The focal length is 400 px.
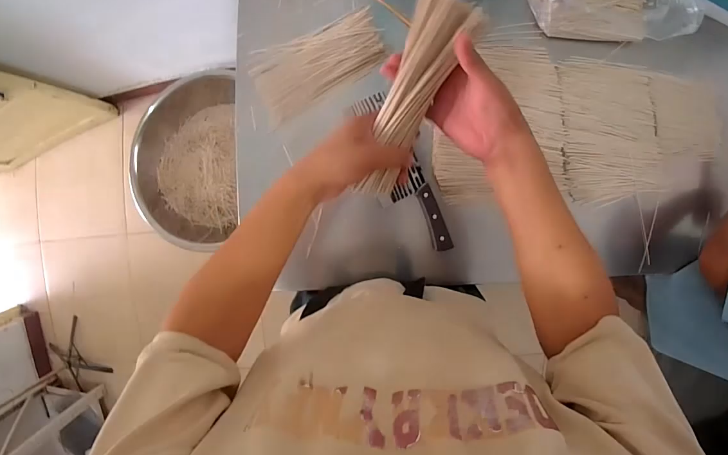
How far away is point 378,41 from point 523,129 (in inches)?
15.99

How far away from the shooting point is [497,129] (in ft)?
1.251

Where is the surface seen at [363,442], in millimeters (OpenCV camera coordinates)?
(1, 153, 254)

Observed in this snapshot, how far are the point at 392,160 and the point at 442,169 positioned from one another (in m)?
0.280

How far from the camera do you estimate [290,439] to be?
0.838 feet

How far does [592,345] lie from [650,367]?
0.066 metres

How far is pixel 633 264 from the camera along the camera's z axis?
3.114 ft

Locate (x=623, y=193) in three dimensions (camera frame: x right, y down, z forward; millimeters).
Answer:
(547, -82, 704)

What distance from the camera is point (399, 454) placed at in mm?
235

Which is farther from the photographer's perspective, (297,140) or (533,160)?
(297,140)

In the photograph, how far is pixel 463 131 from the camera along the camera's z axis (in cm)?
41.2

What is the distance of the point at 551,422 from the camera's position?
254 millimetres

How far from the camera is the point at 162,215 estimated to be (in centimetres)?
141.6

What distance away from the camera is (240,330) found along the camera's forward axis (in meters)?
0.391

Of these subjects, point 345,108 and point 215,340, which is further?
point 345,108

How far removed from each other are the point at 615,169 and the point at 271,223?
0.681m

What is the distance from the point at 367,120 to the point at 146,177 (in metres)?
1.301

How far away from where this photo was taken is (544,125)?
672 mm

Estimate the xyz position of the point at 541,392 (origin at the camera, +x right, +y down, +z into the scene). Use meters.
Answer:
(0.172, 0.154, 0.327)

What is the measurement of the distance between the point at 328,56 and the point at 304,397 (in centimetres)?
58.1
